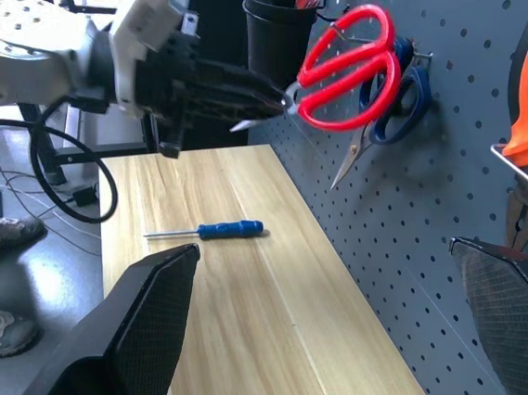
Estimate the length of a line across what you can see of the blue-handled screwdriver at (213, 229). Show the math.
Real size ≈ 14.9 cm
Edges: (149, 233), (262, 227)
Apparent size = sqrt((262 - 149)^2 + (233 - 227)^2) = 113 px
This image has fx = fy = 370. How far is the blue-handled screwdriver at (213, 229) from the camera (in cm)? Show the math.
Depth = focal length * real size / apparent size = 370 * 14.9 / 113 = 48.8 cm
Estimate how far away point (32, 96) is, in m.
0.250
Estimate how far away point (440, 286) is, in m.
0.322
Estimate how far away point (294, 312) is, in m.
0.419
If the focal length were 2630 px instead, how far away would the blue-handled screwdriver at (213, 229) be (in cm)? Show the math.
Depth = focal length * real size / apparent size = 2630 * 14.9 / 113 = 346.8 cm
